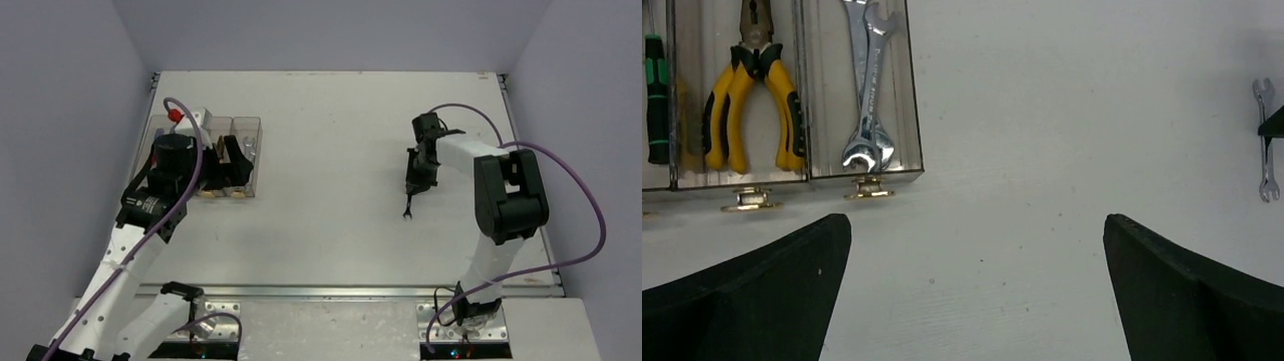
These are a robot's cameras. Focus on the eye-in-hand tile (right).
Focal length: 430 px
From the lens, the bins seen at (x=906, y=41) is about thirty-five centimetres away.
The off-center distance of the bins seen at (x=906, y=41) from the gripper centerline is seven centimetres left.
The green-and-black screwdriver seen at (x=653, y=95) is located thirty centimetres from the end effector's fingertips.
